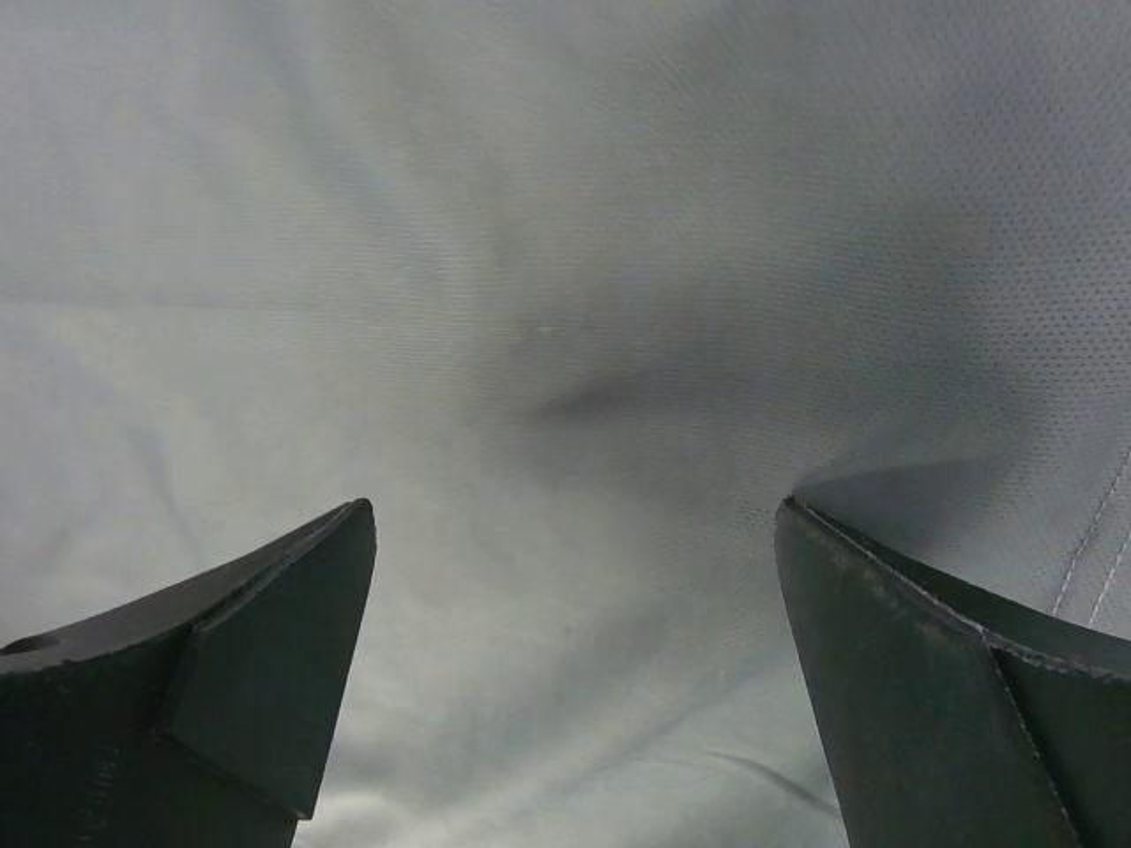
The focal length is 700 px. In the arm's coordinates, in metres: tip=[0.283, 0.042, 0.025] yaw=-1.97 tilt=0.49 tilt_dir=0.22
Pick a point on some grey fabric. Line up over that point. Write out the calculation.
Grey fabric: at (575, 281)
Where the gripper would land: (597, 474)
Error right in the picture ≈ -0.005 m
Error up in the picture ≈ 0.047 m
Picture right, in the arm's axes = (cos(yaw), sin(yaw)) = (cos(-1.97), sin(-1.97)) = (-0.389, -0.921)
Picture up, in the arm's axes = (-sin(yaw), cos(yaw)) = (0.921, -0.389)
Move = error right × picture right + error up × picture up = -0.005 × (-0.389, -0.921) + 0.047 × (0.921, -0.389) = (0.045, -0.014) m
Target = tip + move = (0.283, 0.042) + (0.045, -0.014) = (0.328, 0.028) m
Distance to move = √(0.045² + (-0.014)²) = 0.047 m
Lined up to begin with (within 0.02 m)? 0.047 ≥ 0.02, so no
